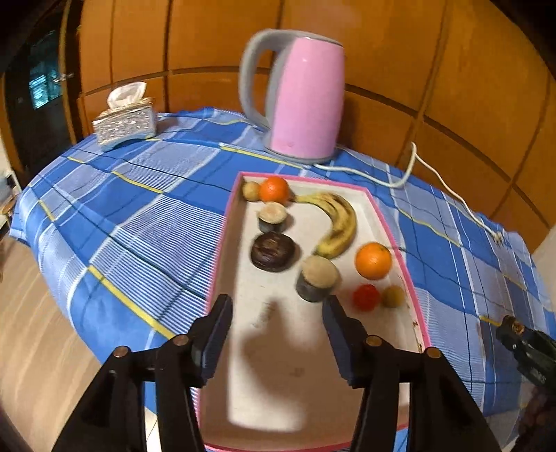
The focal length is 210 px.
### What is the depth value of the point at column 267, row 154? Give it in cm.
Approximately 36.6 cm.

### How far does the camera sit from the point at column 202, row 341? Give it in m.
Approximately 0.074 m.

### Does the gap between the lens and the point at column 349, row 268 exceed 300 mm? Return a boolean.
False

